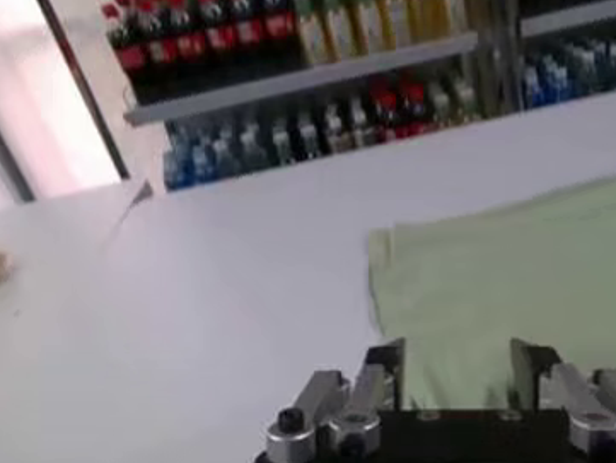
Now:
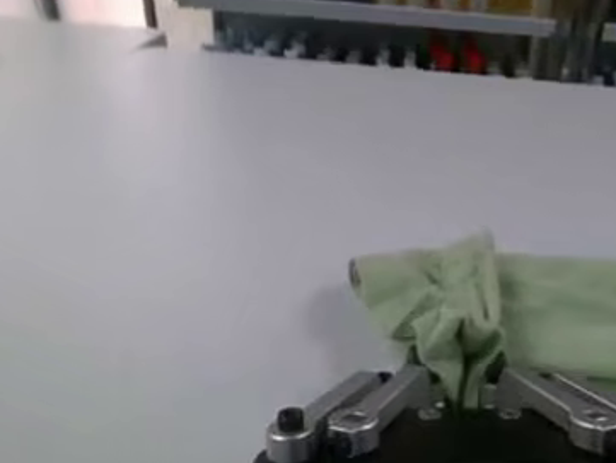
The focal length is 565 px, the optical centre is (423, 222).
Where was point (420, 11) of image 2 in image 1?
[352, 62]
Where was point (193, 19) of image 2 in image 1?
[148, 133]
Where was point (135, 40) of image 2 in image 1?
[122, 200]
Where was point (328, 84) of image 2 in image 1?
[311, 195]
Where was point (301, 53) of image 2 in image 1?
[256, 134]
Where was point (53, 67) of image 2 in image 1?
[72, 250]
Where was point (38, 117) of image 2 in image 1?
[85, 305]
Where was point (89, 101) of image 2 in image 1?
[120, 276]
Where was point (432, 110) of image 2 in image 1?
[405, 195]
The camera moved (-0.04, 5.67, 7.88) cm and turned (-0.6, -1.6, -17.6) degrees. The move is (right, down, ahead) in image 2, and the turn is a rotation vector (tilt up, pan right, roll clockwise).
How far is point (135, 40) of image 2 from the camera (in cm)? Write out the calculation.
In image 1: (122, 200)
Lens distortion: small
Corrected for the turn = (122, 200) rotated by (0.6, 1.6, 17.6) degrees = (163, 108)
Parallax in y = 108 - 40 = 68 px
Pixels from centre = 108 - 222 = -114 px
Depth = (focal length * move down - pixels from centre * move ahead) / parallax = (565 * 5.67 - (-114) * 7.88) / 68 = (3203.55 - (-898.32)) / 68 = 4101.87 / 68 = 60.3 cm
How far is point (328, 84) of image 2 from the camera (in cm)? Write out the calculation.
In image 1: (311, 195)
Lens distortion: small
Corrected for the turn = (311, 195) rotated by (0.6, 1.6, 17.6) degrees = (341, 159)
Parallax in y = 159 - 84 = 75 px
Pixels from centre = 159 - 222 = -63 px
Depth = (focal length * move down - pixels from centre * move ahead) / parallax = (565 * 5.67 - (-63) * 7.88) / 75 = (3203.55 - (-496.44)) / 75 = 3699.99 / 75 = 49.3 cm
